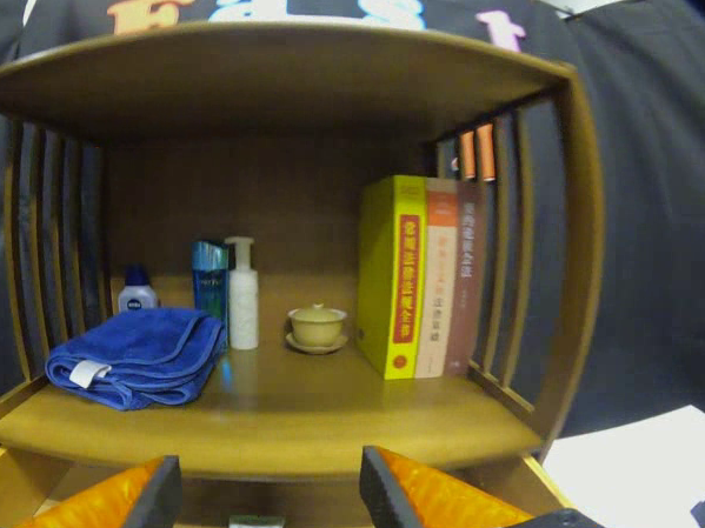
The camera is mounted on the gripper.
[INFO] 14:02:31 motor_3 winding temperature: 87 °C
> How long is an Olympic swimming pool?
50 metres
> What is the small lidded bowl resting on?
The small lidded bowl is resting on a saucer.
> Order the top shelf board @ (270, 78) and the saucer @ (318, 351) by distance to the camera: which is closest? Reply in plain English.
The top shelf board is nearer the lens.
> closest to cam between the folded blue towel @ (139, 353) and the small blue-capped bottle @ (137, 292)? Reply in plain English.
I'd say the folded blue towel.
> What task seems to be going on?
Tidying or picking items from a shelf
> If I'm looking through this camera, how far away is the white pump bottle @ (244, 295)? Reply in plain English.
That's 21.8 in.
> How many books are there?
Three books
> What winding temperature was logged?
The logged winding temperature was 87 °C.
